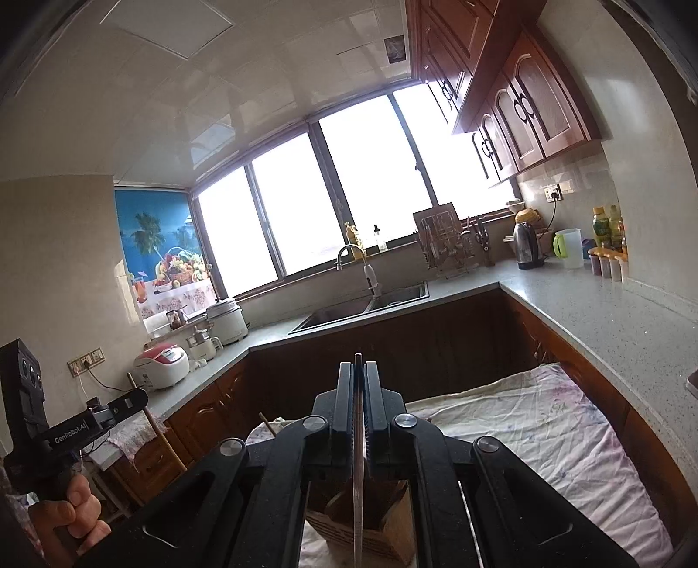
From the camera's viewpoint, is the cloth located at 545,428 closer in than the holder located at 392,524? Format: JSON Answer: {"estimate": false}
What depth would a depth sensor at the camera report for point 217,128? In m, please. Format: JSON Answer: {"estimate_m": 1.46}
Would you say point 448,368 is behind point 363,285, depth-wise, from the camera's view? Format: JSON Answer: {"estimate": false}
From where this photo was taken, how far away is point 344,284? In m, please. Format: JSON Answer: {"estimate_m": 1.88}
